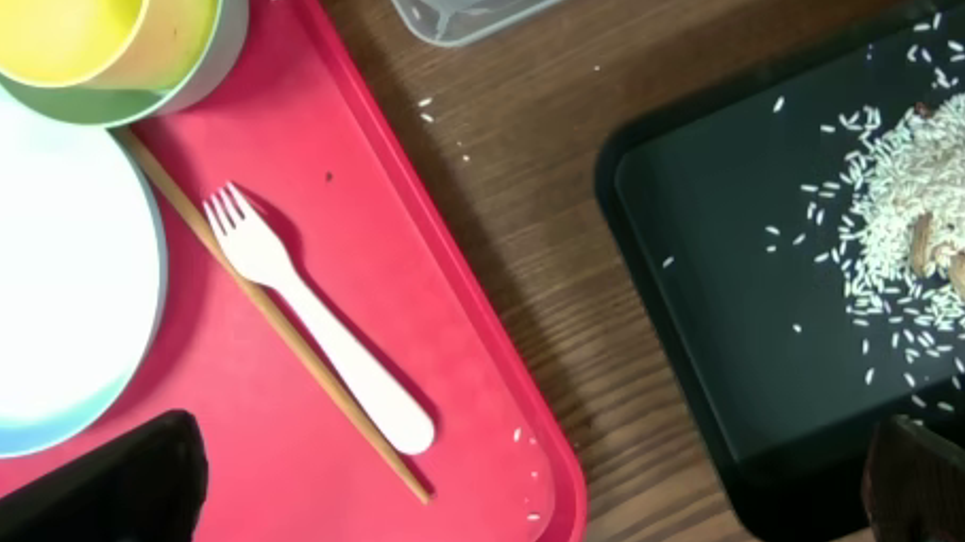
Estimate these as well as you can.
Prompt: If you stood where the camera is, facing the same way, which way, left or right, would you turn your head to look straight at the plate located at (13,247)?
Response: Left

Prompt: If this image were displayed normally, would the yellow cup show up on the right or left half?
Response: Left

